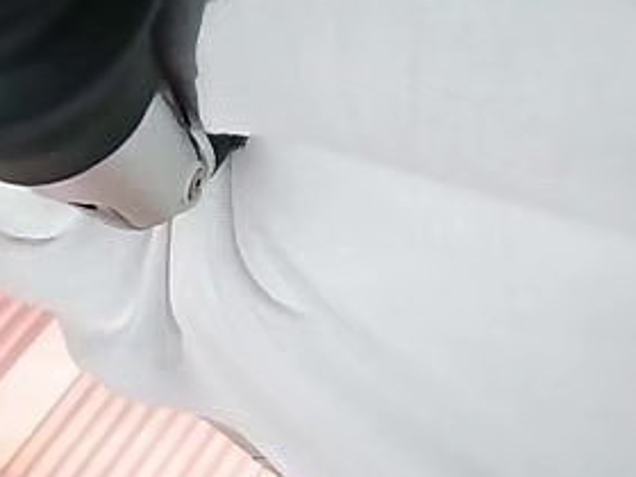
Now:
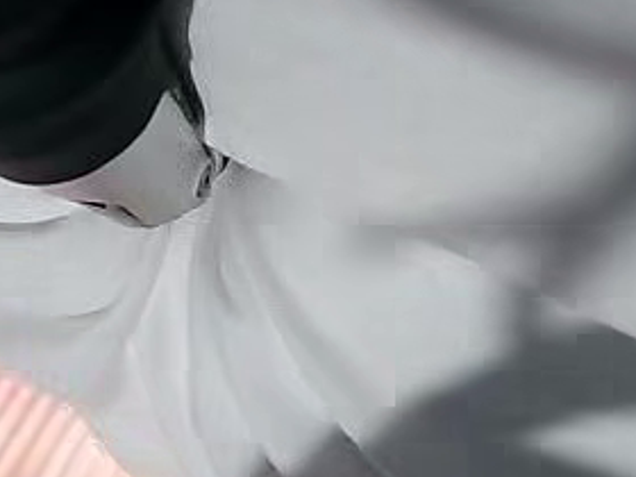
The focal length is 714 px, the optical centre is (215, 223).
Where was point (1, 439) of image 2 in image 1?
out of view
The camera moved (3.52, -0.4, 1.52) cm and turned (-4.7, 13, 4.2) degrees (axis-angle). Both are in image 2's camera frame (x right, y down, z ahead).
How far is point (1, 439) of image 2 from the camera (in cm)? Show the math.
Match in image 1: out of view, so can't triangulate
Estimated depth ~ 108.6 cm
